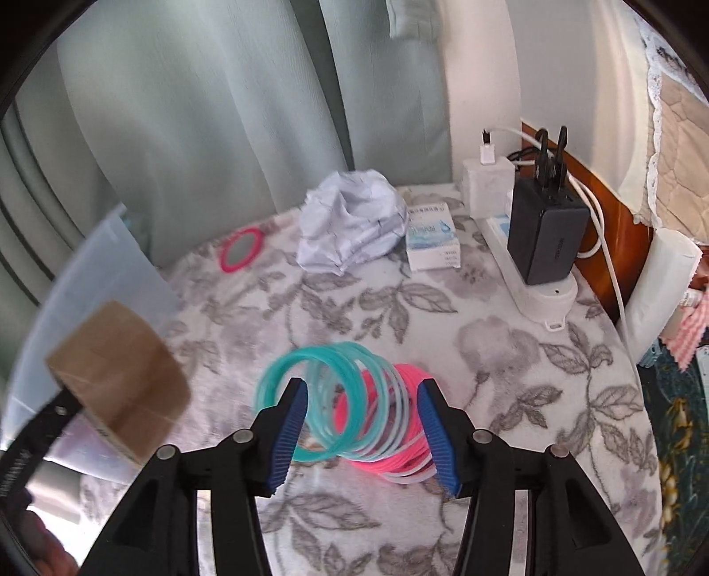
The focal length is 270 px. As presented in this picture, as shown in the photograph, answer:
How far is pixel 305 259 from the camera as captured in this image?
8.31 inches

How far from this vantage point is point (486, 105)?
23.2cm

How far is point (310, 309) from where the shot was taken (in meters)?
0.238

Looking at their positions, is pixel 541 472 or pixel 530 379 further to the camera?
pixel 530 379

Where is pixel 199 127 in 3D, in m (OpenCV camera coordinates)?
(-0.184, -0.214, 0.224)

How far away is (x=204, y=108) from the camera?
0.205m

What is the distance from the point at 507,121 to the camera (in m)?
0.242

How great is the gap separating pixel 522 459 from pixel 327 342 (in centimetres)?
16.6

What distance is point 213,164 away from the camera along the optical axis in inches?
10.68

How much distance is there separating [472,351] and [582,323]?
97 mm

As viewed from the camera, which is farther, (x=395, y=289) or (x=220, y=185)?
(x=220, y=185)

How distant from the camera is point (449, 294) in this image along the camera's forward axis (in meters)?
0.207

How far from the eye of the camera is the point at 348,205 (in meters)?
0.215

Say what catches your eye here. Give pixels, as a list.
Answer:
- spring coil (354, 402)

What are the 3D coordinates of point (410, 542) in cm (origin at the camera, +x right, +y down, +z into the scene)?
(3.0, 13.0, 11.0)

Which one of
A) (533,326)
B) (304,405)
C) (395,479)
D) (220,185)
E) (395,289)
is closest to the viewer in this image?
(304,405)

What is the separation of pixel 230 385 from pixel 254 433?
15.7 centimetres

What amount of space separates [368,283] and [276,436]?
175mm
